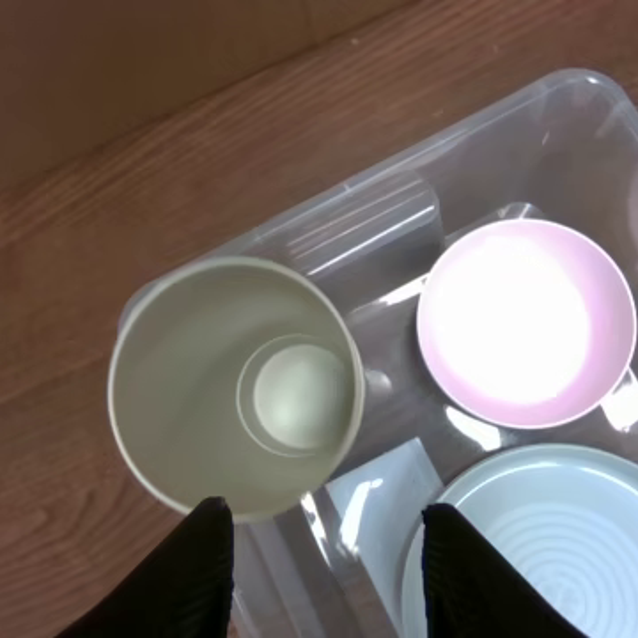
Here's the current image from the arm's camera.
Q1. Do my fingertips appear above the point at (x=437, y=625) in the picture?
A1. Yes.

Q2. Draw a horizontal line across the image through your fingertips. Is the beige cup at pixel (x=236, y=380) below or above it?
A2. The beige cup at pixel (x=236, y=380) appears above the fingertips in the image.

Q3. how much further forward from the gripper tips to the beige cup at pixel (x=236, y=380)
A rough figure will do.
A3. Measured along the approach axis, the fingertips are short of the beige cup at pixel (x=236, y=380) by 21 centimetres.

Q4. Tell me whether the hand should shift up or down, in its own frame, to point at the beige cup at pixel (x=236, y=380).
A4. In the gripper frame, pointing straight at the beige cup at pixel (x=236, y=380) requires the gripper to move down.

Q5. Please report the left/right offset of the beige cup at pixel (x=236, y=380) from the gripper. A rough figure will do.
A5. The off-center distance of the beige cup at pixel (x=236, y=380) from the gripper centerline is 5 centimetres to the left.

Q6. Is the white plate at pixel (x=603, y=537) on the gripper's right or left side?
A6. The white plate at pixel (x=603, y=537) lies to the gripper's right.

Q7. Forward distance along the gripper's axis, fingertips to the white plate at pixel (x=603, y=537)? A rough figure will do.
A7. The forward distance from the fingertips along the tool axis to the white plate at pixel (x=603, y=537) is 18 centimetres.

